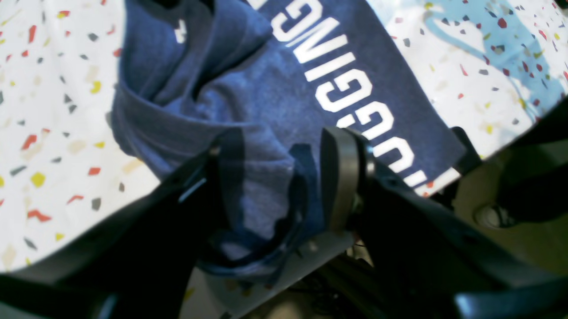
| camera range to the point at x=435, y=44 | 22.6 centimetres. |
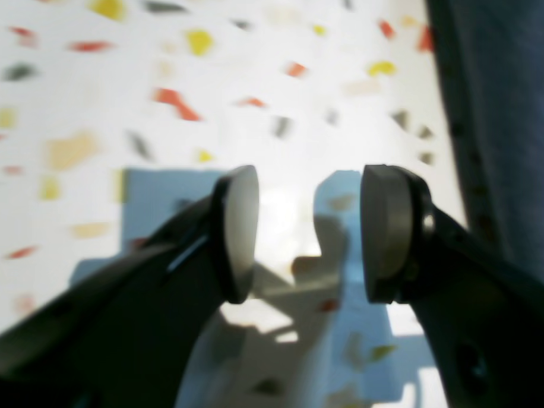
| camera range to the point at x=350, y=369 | 11.4 centimetres. |
